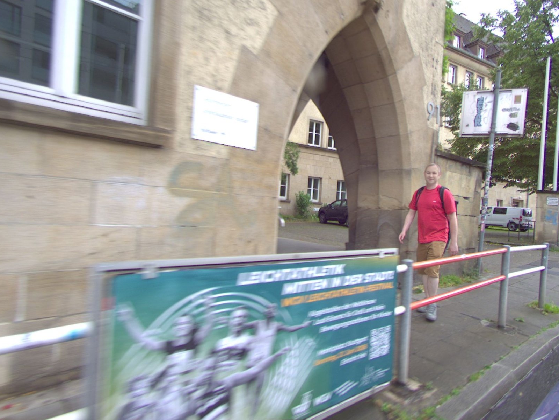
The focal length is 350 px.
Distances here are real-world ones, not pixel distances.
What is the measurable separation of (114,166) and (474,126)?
6.72 m

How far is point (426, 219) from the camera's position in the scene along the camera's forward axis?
4.14 meters

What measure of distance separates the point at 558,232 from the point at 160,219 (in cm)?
1286

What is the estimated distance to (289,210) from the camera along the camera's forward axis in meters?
23.5

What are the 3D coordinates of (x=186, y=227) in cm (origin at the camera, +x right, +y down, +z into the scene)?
(-81, 15, 305)

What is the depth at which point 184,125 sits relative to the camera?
2.99 m

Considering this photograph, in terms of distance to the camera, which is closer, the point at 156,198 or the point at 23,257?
the point at 23,257

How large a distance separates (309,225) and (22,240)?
16.2 m

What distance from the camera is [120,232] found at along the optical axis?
2.73 meters

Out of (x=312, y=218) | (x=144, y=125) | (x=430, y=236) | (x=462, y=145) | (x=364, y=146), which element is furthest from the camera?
(x=312, y=218)

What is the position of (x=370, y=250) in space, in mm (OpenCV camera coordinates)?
(1545, 660, 5837)

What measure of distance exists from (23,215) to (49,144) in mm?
482

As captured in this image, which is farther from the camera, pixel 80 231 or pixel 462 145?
pixel 462 145

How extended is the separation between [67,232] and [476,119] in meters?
7.36

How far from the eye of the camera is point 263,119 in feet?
11.5

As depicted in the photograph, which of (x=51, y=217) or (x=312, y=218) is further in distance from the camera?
(x=312, y=218)

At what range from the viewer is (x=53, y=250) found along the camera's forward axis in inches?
97.5

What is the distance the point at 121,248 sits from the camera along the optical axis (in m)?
2.72

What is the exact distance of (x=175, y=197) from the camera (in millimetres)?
2996

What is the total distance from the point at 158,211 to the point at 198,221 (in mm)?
368

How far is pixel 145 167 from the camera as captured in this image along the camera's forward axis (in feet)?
9.22

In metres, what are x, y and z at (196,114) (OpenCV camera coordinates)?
(-0.72, -0.81, 3.07)

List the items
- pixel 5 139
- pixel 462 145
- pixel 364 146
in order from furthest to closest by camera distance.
pixel 462 145 > pixel 364 146 > pixel 5 139
